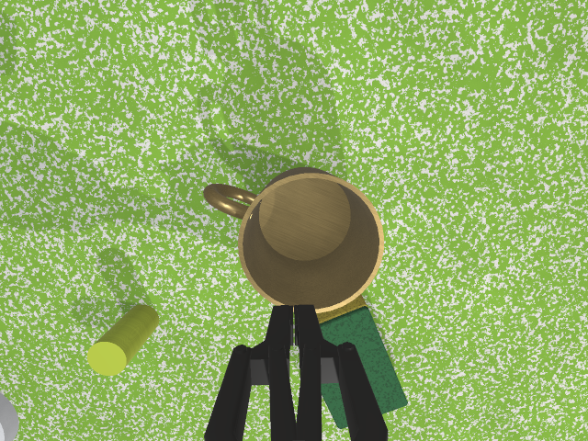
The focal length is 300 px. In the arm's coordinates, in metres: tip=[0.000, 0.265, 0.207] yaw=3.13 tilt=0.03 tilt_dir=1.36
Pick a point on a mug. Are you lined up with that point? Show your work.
Mug: pixel (305, 238)
Going straight down, the gripper lands at: (293, 250)
Error right in the image ~ 0.012 m
Error up in the image ~ 0.012 m
Image right, in the arm's axes = (cos(yaw), sin(yaw)) = (cos(3.13), sin(3.13)) = (-1.000, 0.012)
Image up, in the arm's axes = (-sin(yaw), cos(yaw)) = (-0.012, -1.000)
Move = error right * image right + error up * image up = 0.012 * (-1.000, 0.012) + 0.012 * (-0.012, -1.000) = (-0.012, -0.012) m
Goal = tip + move = (0.000, 0.265) + (-0.012, -0.012) = (-0.012, 0.253) m
Distance to move = sqrt((-0.012)**2 + (-0.012)**2) = 0.017 m
Lined up (within 0.02 m)? 0.017 < 0.02, so yes
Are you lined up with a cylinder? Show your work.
Cylinder: pixel (123, 340)
Going straight down, the gripper lands at: (293, 250)
Error right in the image ~ -0.142 m
Error up in the image ~ -0.059 m
Image right, in the arm's axes = (cos(yaw), sin(yaw)) = (cos(3.13), sin(3.13)) = (-1.000, 0.012)
Image up, in the arm's axes = (-sin(yaw), cos(yaw)) = (-0.012, -1.000)
Move = error right * image right + error up * image up = -0.142 * (-1.000, 0.012) + (-0.059) * (-0.012, -1.000) = (0.143, 0.057) m
Goal = tip + move = (0.000, 0.265) + (0.143, 0.057) = (0.143, 0.322) m
Distance to move = sqrt(0.143**2 + 0.057**2) = 0.154 m
Lined up (within 0.02 m)? 0.154 >= 0.02, so no
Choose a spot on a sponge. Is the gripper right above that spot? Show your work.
Sponge: pixel (371, 354)
Going straight down, the gripper lands at: (293, 250)
Error right in the image ~ 0.070 m
Error up in the image ~ -0.092 m
Image right, in the arm's axes = (cos(yaw), sin(yaw)) = (cos(3.13), sin(3.13)) = (-1.000, 0.012)
Image up, in the arm's axes = (-sin(yaw), cos(yaw)) = (-0.012, -1.000)
Move = error right * image right + error up * image up = 0.070 * (-1.000, 0.012) + (-0.092) * (-0.012, -1.000) = (-0.069, 0.093) m
Goal = tip + move = (0.000, 0.265) + (-0.069, 0.093) = (-0.069, 0.358) m
Distance to move = sqrt((-0.069)**2 + 0.093**2) = 0.116 m
Lined up (within 0.02 m)? 0.116 >= 0.02, so no
